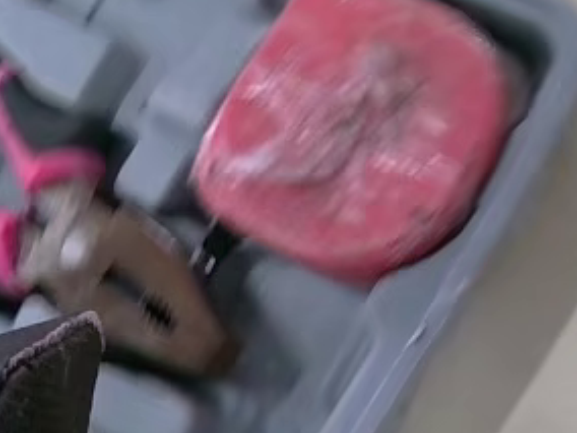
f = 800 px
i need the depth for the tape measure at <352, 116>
14.5 cm, roughly.

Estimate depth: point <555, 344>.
It's roughly 12.9 cm from the lens.

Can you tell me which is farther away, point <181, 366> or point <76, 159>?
The farther one is point <76, 159>.

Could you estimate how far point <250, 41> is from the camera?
16.9 cm from the camera.

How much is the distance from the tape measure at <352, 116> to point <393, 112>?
Straight line: 0.8 cm.

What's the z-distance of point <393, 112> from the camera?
It's 14.1 cm away.

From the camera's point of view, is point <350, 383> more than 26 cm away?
nope

